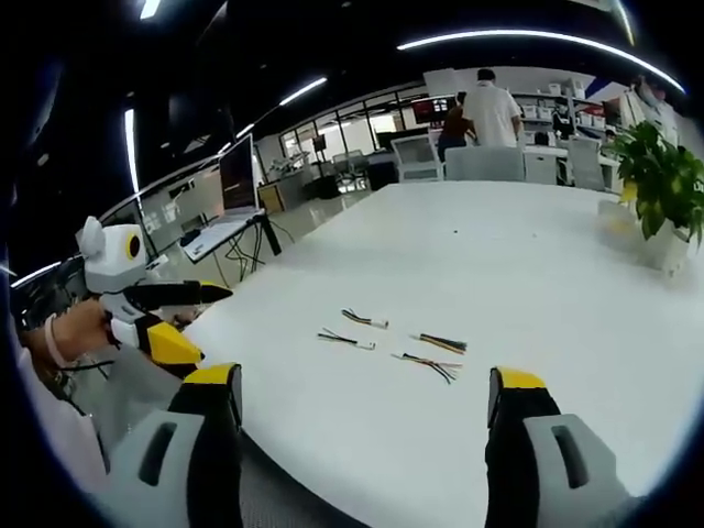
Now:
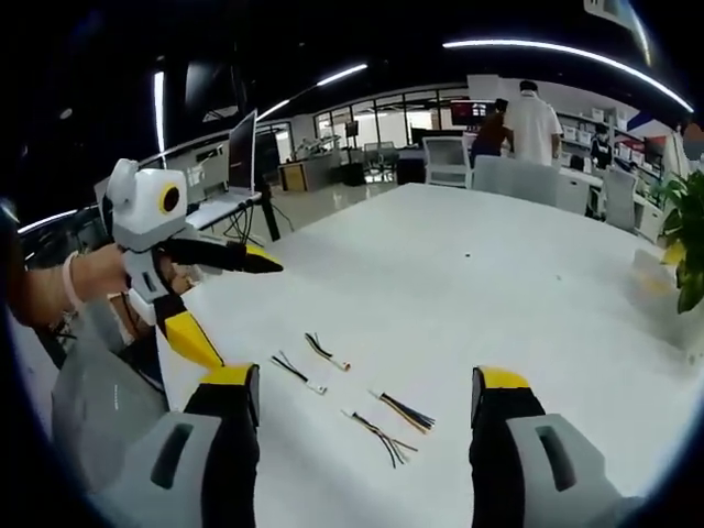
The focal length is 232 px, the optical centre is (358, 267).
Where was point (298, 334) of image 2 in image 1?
[336, 312]
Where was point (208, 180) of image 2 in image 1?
[185, 215]
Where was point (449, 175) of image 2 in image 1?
[420, 172]
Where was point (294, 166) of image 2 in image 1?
[268, 188]
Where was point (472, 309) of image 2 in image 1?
[469, 266]
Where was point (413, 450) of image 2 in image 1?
[458, 366]
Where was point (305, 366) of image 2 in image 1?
[350, 333]
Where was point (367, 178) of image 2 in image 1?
[341, 189]
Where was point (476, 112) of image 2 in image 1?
[438, 108]
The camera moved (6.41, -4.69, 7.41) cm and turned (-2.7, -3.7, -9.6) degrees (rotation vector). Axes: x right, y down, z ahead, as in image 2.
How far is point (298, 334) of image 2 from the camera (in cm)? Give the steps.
Match in image 1: (336, 312)
Lens distortion: small
With the camera's turn undone = (336, 312) rotated by (2.7, 3.7, 9.6) degrees = (345, 298)
Shift in x = 345 - 298 = 47 px
Pixels from centre = 345 - 358 = -13 px
Depth = (focal length × move right - pixels from centre × move ahead) / shift = (232 × 6.41 - (-13) × 7.41) / 47 = (1487.12 - (-96.33)) / 47 = 1583.45 / 47 = 33.7 cm
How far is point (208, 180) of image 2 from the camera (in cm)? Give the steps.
Match in image 1: (185, 215)
Lens distortion: too large to triangulate
Depth by eye ≈ 468.8 cm
